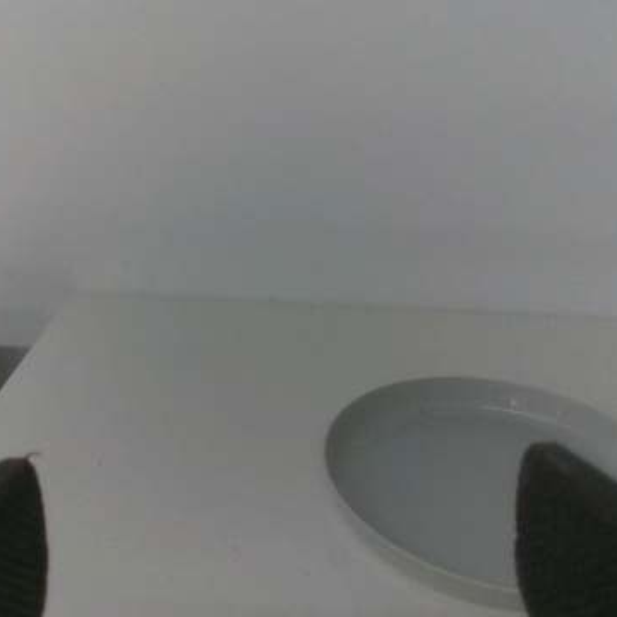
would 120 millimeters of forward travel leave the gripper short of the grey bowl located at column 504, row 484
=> yes
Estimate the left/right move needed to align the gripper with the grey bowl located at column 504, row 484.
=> Estimate: 137 millimeters right.
